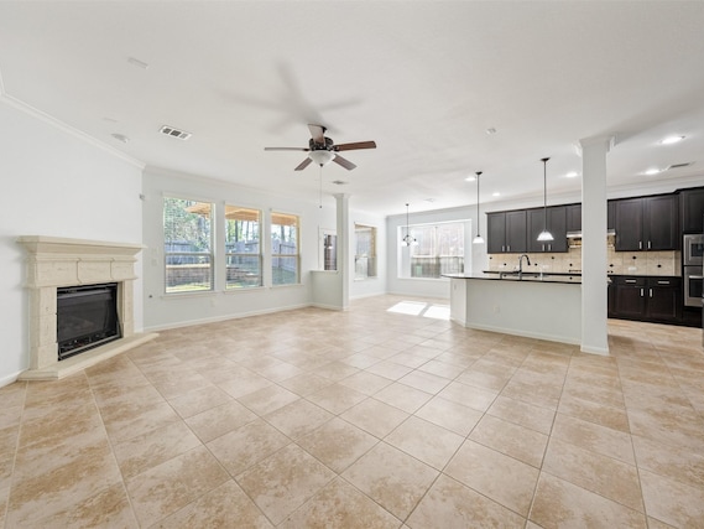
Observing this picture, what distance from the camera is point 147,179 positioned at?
4925 mm

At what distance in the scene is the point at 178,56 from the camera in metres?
2.27

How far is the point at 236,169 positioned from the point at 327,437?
180 inches

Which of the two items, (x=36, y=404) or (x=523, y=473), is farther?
(x=36, y=404)

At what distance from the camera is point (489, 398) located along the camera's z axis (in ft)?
9.01

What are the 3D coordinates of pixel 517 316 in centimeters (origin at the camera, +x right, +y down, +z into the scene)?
(280, 88, 500)

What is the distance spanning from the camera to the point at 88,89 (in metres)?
2.70

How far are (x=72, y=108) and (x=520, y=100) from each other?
472 centimetres

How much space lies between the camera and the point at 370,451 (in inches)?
77.6

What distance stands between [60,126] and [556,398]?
6.18 metres

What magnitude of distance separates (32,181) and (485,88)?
492cm

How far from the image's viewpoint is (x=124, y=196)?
446 cm

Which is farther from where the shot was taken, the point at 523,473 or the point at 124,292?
the point at 124,292

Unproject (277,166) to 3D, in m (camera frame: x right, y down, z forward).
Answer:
(-1.29, -1.69, 4.97)

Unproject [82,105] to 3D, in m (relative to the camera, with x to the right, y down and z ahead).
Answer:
(-2.86, -1.68, 2.98)

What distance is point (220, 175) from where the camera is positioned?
17.7 feet

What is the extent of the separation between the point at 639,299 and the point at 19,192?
9.89m

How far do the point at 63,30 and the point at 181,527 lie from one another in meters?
3.23

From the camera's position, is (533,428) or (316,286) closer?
(533,428)

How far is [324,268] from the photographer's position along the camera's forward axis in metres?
8.32

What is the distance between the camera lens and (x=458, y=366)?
3.55 meters

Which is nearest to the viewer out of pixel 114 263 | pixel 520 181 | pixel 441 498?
pixel 441 498

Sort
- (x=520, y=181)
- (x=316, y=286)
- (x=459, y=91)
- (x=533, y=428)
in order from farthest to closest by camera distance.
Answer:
(x=316, y=286) → (x=520, y=181) → (x=459, y=91) → (x=533, y=428)
